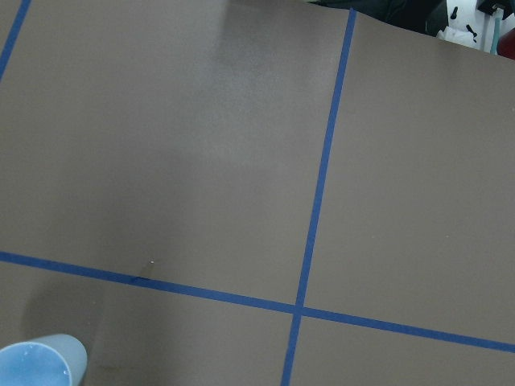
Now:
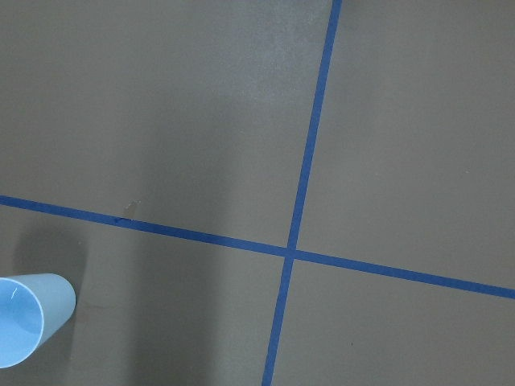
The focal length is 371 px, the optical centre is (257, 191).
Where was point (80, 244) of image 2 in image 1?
[93, 303]
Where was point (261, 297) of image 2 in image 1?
[271, 354]
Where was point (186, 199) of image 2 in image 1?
[201, 258]
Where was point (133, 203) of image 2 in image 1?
[149, 262]
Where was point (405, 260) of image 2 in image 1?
[401, 316]
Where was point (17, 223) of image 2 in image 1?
[28, 283]
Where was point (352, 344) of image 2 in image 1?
out of view
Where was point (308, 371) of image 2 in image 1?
out of view
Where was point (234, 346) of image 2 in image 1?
out of view
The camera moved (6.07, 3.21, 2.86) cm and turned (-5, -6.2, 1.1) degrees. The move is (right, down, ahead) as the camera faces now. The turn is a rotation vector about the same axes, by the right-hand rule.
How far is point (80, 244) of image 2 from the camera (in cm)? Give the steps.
In image 1: (93, 303)
Lens distortion: small
Without the rotation = (93, 303) rotated by (5, 6.2, -1.1) degrees = (144, 267)
Shift in x = 144 - 80 = 64 px
Pixels from centre = 144 - 257 = -113 px
Depth = (focal length * move right - pixels from centre * move ahead) / shift = (371 * 6.07 - (-113) * 2.86) / 64 = (2251.97 - (-323.18)) / 64 = 2575.15 / 64 = 40.2 cm
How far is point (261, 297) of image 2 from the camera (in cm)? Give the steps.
In image 1: (271, 354)
Lens distortion: small
Without the rotation = (271, 354) rotated by (5, 6.2, -1.1) degrees = (313, 317)
Shift in x = 313 - 261 = 52 px
Pixels from centre = 313 - 257 = 56 px
Depth = (focal length * move right - pixels from centre * move ahead) / shift = (371 * 6.07 - 56 * 2.86) / 52 = (2251.97 - 160.16) / 52 = 2091.81 / 52 = 40.2 cm
